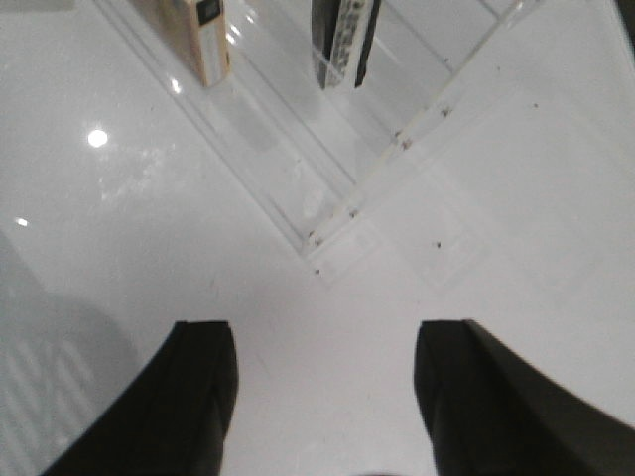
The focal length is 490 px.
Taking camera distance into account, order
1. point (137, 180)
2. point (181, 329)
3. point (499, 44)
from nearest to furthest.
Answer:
1. point (181, 329)
2. point (137, 180)
3. point (499, 44)

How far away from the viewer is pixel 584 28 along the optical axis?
1.392 ft

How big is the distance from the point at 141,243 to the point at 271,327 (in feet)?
0.342

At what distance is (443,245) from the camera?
13.76 inches

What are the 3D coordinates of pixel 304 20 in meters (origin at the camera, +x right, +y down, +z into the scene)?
(-0.008, -0.166, 0.396)

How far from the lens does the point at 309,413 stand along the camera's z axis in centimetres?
30.7

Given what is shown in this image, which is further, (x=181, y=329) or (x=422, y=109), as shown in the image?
(x=422, y=109)

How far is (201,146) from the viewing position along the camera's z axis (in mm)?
355

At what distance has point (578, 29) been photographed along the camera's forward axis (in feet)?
1.388

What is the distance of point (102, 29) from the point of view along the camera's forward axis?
376 millimetres

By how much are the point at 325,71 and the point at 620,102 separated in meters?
0.281

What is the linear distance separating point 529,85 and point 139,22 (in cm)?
31.3

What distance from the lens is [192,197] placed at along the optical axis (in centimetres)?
34.2

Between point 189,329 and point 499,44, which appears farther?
point 499,44

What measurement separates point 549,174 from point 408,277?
141 millimetres

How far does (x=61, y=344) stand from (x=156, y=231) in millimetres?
90

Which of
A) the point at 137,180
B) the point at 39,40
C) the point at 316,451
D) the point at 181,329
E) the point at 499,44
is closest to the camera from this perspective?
the point at 181,329

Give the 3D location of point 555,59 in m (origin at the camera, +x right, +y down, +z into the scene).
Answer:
(0.200, -0.140, 0.411)

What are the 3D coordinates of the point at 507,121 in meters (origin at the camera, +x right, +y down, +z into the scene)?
(0.152, -0.083, 0.387)

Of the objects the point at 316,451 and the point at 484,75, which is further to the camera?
the point at 484,75

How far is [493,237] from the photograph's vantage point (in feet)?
1.166

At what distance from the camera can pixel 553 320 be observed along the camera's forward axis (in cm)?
34.1

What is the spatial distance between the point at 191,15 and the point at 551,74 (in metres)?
0.290
